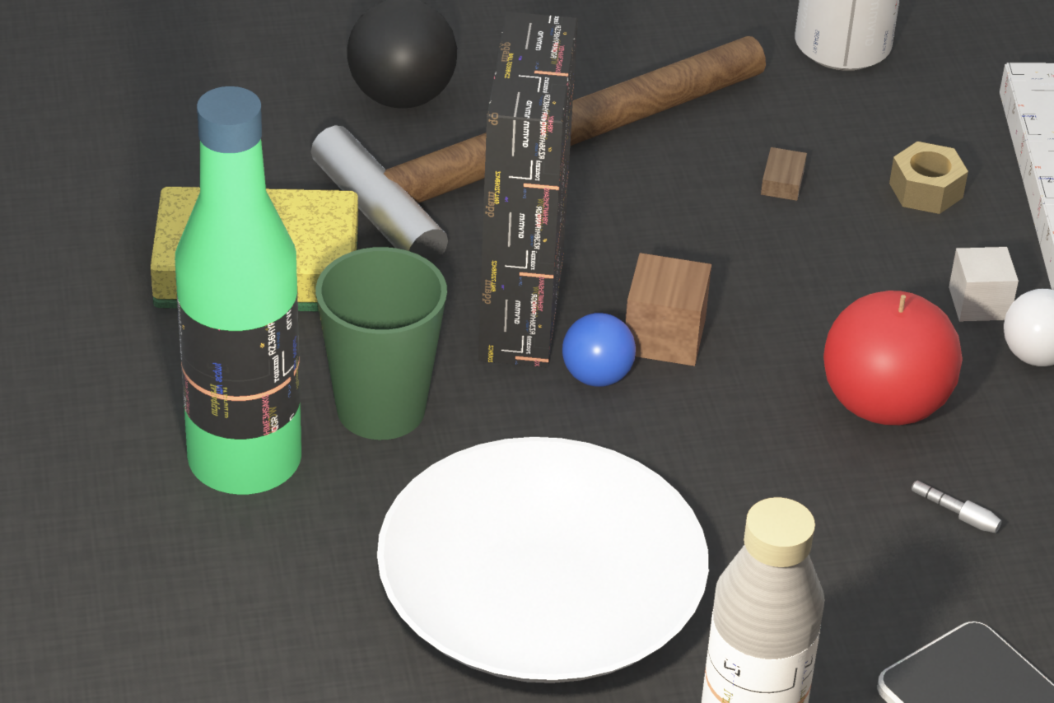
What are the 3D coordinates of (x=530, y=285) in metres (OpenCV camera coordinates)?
(0.002, -0.035, 1.465)

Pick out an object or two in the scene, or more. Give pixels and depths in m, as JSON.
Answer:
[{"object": "bottle", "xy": [767, 612], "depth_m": 1.216}]

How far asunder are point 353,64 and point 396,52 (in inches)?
1.28

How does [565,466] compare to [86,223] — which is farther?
[86,223]

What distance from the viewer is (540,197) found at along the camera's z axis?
4.671 ft

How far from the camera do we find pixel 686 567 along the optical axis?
1364mm

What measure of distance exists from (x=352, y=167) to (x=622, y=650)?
384mm

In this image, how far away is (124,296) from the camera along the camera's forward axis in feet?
5.037

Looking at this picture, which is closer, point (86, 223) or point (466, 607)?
point (466, 607)

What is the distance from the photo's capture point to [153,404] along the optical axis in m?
1.472

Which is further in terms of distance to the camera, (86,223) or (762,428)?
(86,223)

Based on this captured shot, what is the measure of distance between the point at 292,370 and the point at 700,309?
23.5 centimetres

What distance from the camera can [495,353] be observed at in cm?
150.1

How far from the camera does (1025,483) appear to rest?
145.3cm

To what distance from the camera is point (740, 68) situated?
168.6 cm

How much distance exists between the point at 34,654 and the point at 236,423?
0.154m

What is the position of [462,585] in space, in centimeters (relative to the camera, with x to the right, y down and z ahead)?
(-3.3, 11.8, 137.8)

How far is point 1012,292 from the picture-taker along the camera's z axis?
153.5 centimetres
